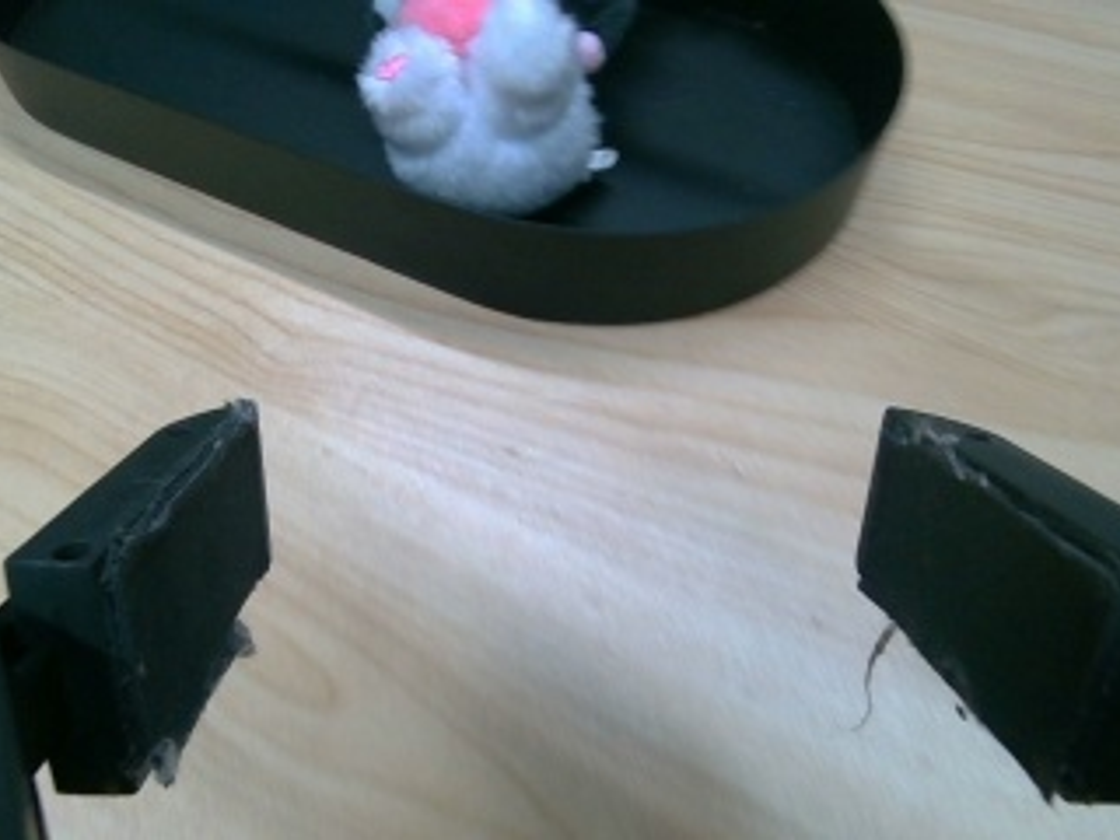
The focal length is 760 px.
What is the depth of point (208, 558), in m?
0.080
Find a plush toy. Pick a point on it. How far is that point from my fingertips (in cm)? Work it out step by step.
Where the fingertips would meet: pixel (558, 478), depth ≈ 11.2 cm
Plush toy: pixel (470, 78), depth ≈ 17.8 cm
Forward = object depth - fingertip depth = 17.8 - 11.2 = 6.6 cm
Right of the fingertips ≈ -1.5 cm
Down from the fingertips ≈ -8.9 cm
Total distance = √(forward² + right² + down²) = √(6.6² + (-1.5)² + (-8.9)²) = 11.2 cm
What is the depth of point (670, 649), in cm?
14.0
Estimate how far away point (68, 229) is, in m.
0.211
